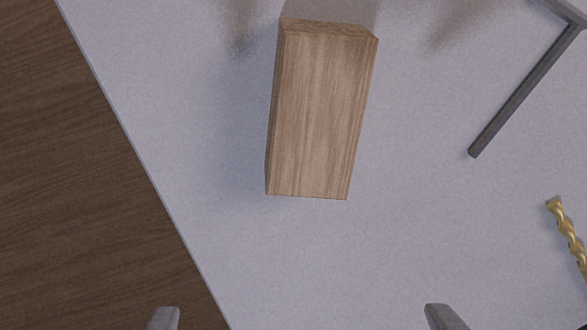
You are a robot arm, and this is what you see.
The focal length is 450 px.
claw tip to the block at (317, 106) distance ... 7.4 centimeters
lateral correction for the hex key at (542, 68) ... right
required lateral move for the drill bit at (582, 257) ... right
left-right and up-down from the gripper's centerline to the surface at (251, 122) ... left: 1.5 centimeters, then up: 1.5 centimeters
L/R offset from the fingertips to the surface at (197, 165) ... left: 4.0 centimeters
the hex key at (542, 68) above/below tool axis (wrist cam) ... up: 3.9 centimeters
